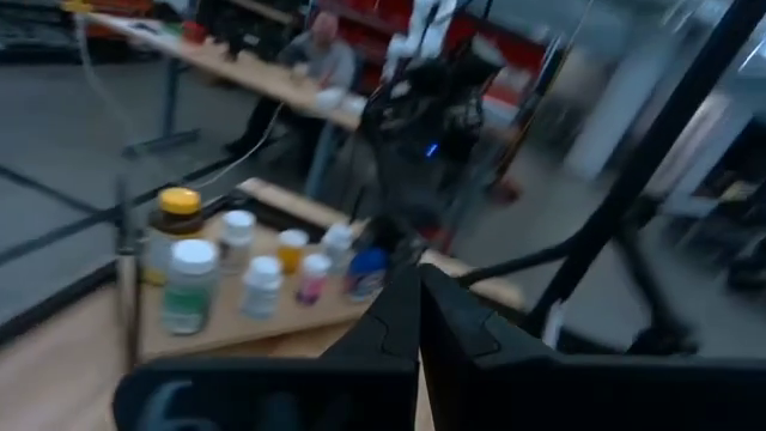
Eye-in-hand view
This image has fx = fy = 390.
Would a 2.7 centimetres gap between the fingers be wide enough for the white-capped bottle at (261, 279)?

no

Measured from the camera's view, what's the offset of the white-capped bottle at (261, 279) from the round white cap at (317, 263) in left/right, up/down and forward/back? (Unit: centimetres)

left: 6.6, down: 1.4, back: 6.9

